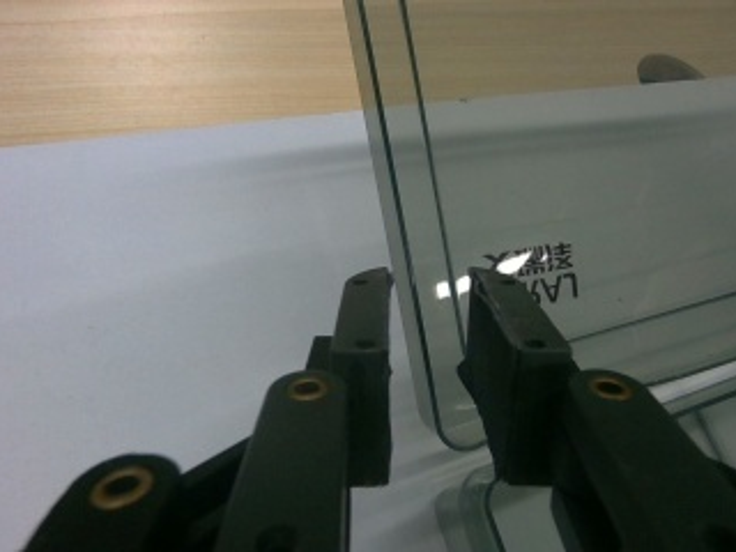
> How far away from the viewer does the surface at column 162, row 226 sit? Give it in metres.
about 0.155 m
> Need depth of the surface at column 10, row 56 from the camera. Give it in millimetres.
about 197 mm
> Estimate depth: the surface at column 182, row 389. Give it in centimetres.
about 13.7 cm
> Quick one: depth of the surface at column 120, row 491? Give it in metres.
about 0.056 m
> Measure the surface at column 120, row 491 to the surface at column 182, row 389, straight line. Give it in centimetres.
about 8.4 cm
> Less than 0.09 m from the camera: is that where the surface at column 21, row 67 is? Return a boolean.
false
